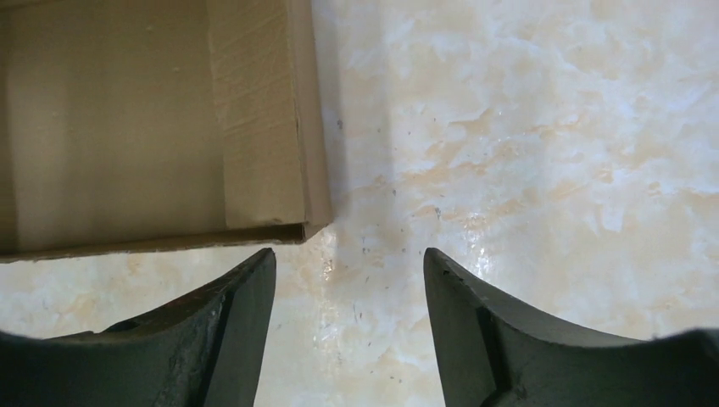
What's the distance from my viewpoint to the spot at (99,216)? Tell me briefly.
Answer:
25.2 cm from the camera.
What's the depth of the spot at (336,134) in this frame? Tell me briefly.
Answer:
Estimated at 24.0 cm.
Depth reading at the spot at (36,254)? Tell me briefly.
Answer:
24.1 cm.
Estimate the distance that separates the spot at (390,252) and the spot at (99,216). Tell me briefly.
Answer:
~20.3 cm
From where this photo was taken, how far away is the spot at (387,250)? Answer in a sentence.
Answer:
I'd say 23.3 cm.
